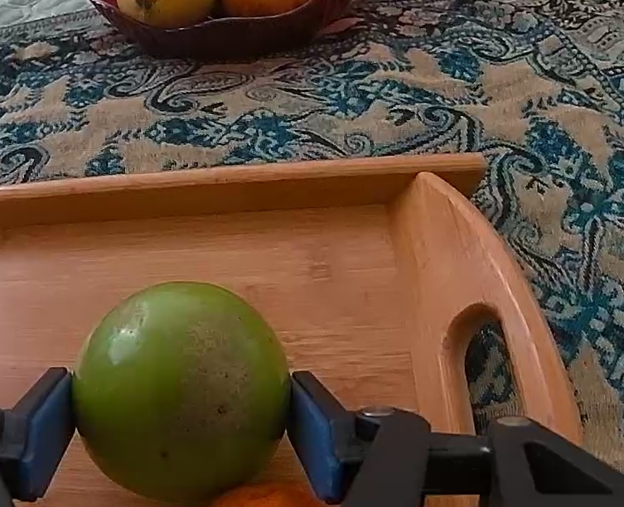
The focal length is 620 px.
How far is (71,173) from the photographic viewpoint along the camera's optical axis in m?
0.29

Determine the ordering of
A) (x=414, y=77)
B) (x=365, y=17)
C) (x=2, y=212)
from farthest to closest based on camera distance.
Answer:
(x=365, y=17) > (x=414, y=77) > (x=2, y=212)

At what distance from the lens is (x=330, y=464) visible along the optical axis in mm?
98

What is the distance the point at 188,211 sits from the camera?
253 millimetres

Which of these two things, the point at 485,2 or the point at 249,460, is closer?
the point at 249,460

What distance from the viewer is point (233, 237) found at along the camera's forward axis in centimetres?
24.5

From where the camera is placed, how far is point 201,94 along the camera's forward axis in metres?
0.35

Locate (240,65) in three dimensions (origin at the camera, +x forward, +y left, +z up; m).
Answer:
(0.377, 0.043, 0.119)

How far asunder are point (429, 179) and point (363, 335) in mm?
69

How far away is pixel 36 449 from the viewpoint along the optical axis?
0.298ft

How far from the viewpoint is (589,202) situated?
0.833 feet

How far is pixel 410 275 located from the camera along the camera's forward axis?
0.22m

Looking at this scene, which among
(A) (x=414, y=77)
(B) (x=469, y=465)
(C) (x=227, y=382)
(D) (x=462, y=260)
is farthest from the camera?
(A) (x=414, y=77)

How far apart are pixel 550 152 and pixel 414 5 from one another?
192mm

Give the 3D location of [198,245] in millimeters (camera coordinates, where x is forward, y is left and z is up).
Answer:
(243, 45, 3)

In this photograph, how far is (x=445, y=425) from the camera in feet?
0.57

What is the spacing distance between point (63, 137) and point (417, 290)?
21.4cm

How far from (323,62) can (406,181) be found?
0.15 m

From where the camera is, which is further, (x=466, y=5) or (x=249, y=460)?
(x=466, y=5)

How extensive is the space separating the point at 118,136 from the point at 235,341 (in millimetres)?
220

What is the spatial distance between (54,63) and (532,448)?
15.84 inches

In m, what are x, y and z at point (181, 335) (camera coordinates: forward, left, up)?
(0.124, 0.027, -0.017)

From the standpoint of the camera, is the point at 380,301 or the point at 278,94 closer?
the point at 380,301
